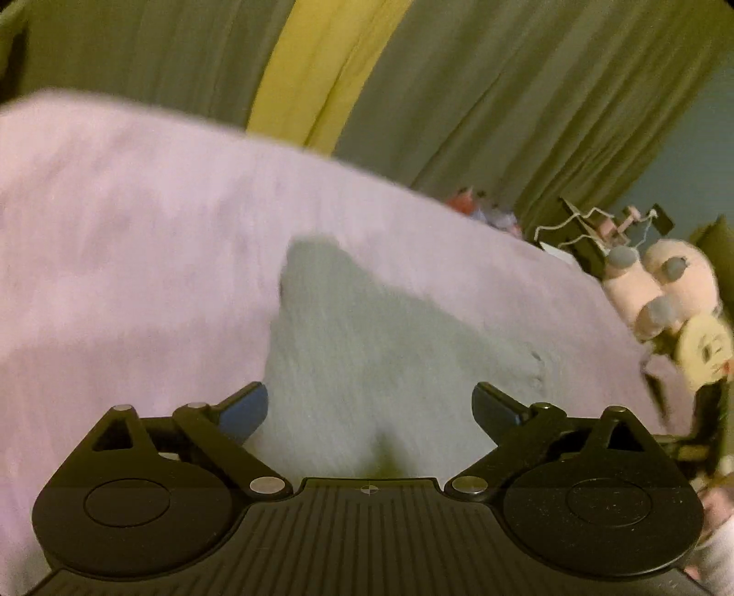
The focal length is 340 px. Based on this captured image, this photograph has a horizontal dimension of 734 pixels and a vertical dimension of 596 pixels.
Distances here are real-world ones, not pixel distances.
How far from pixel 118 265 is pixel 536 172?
1.707 m

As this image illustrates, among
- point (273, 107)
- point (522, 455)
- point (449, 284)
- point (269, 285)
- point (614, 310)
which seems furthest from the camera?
point (273, 107)

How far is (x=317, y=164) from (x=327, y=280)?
0.307 meters

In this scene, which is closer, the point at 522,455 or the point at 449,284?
the point at 522,455

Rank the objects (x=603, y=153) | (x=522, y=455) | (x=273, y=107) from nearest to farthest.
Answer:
(x=522, y=455) < (x=273, y=107) < (x=603, y=153)

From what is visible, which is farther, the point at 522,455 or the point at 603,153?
the point at 603,153

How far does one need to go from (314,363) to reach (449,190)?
141.5cm

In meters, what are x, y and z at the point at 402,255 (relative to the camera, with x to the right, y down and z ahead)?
(0.049, -0.067, 0.474)

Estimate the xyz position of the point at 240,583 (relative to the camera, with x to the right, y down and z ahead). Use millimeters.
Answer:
(-19, 43, 36)

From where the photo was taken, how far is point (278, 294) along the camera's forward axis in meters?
0.331

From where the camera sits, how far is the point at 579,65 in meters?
0.970

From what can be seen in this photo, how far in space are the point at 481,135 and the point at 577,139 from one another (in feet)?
1.731

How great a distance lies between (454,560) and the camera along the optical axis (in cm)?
4.3

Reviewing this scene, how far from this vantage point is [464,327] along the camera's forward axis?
0.374 m

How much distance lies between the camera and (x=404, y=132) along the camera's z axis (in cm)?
122.4

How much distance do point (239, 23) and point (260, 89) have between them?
0.270 metres

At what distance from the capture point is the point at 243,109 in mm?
1041

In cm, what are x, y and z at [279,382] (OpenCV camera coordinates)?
(-6.4, 5.8, 24.1)

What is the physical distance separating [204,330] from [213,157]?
27.7 centimetres

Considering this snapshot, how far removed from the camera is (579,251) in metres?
1.330

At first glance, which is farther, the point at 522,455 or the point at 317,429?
the point at 317,429

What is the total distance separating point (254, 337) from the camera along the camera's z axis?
29.1 centimetres

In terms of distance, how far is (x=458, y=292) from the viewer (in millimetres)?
485
